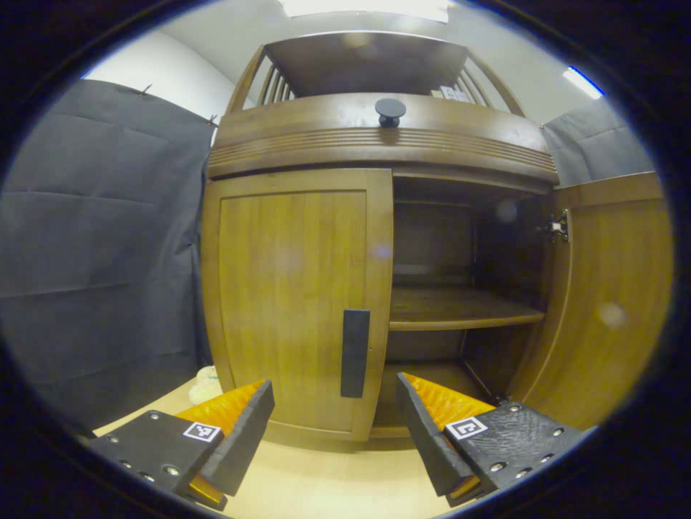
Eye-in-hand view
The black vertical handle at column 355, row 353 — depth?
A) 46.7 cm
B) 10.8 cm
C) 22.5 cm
C
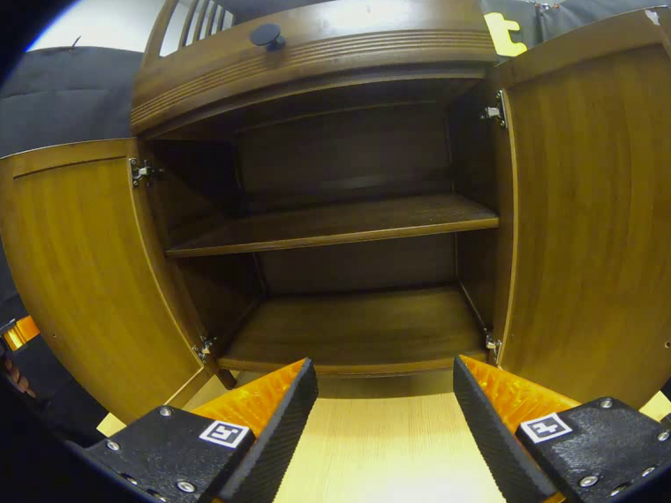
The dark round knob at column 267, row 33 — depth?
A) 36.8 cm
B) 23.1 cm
B
